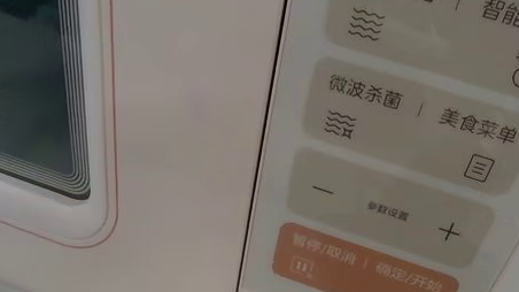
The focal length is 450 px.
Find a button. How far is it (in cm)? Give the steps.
Position in the image: (402, 214)
Edge pixels: (292, 177), (481, 240)
Span in the image = sqrt((481 - 292)^2 + (240 - 177)^2) = 199 px
Actual span: about 5.8 cm
Depth = focal length * actual span / span in the image = 450 * 5.8 / 199 = 13.1 cm
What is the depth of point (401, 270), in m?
0.14
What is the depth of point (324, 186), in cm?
13.4
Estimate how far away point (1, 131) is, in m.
0.17
